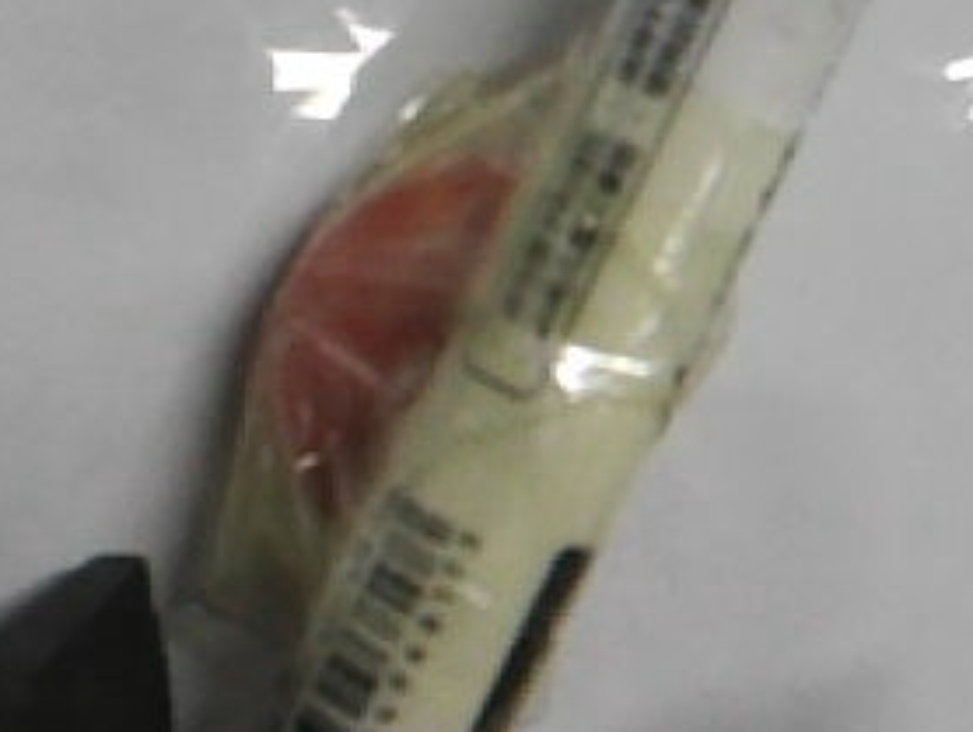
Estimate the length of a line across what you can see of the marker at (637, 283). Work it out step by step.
Actual size ≈ 1.4 cm
Opposite edges: (507, 220), (715, 321)
Size in pixels = √((715 − 507)² + (321 − 220)²) = 231 px
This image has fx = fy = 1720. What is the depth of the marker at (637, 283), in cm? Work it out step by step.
Depth = focal length × actual size / size in pixels = 1720 × 1.4 / 231 = 10.4 cm
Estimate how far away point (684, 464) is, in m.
0.133
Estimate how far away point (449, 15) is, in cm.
11.8
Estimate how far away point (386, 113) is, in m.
0.118
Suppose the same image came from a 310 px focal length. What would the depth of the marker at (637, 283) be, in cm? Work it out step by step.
Depth = focal length × actual size / size in pixels = 310 × 1.4 / 231 = 1.9 cm
